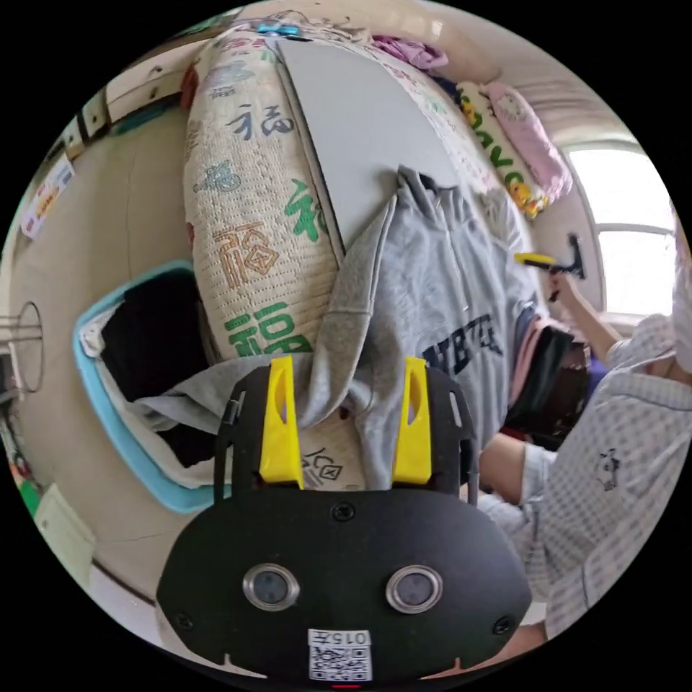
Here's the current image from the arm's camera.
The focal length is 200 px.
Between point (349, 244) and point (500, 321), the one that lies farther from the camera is point (500, 321).
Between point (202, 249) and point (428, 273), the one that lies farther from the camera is point (428, 273).
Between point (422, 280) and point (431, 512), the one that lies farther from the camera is point (422, 280).
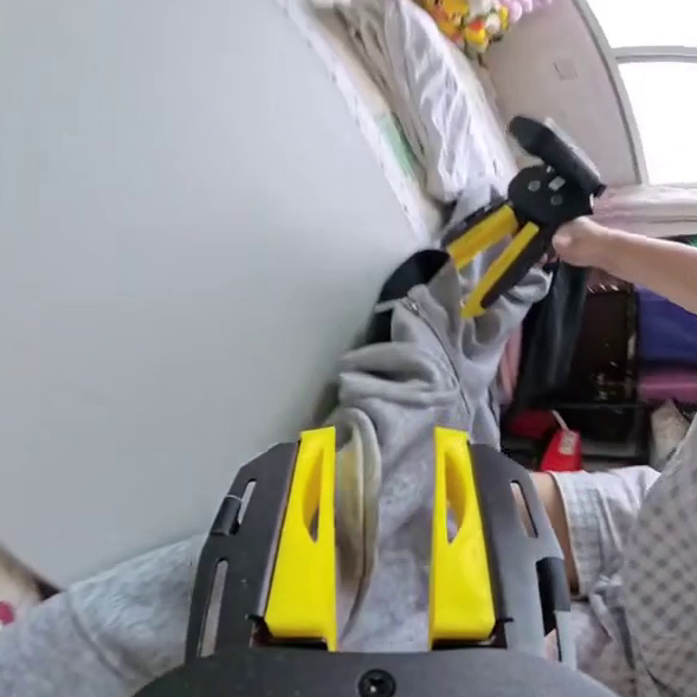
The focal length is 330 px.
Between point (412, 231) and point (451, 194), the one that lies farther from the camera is point (451, 194).
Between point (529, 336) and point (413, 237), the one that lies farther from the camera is point (529, 336).
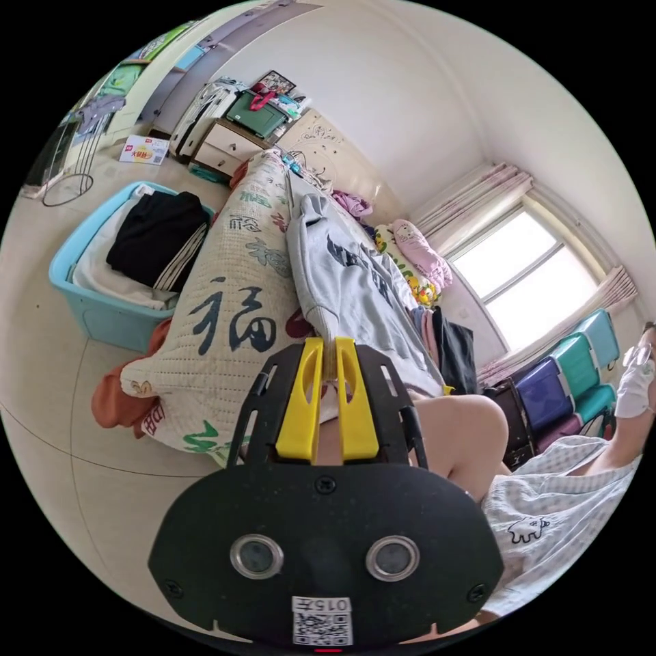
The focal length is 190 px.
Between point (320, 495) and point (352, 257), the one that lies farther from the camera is point (352, 257).
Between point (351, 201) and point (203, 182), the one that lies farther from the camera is point (351, 201).
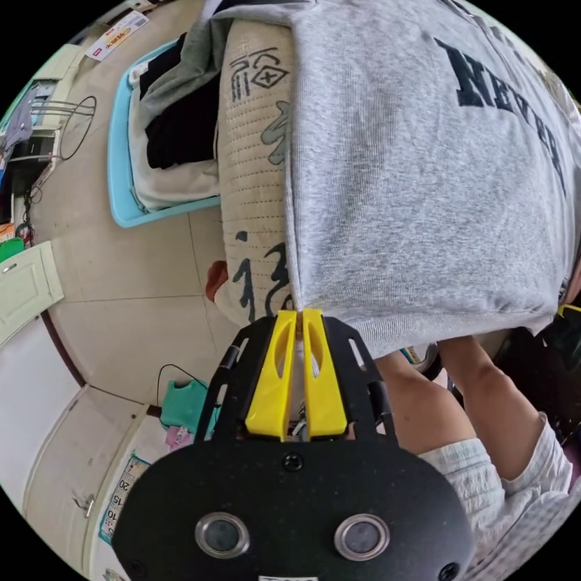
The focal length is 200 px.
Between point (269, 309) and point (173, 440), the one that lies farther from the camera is point (173, 440).
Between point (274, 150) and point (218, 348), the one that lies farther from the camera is point (218, 348).
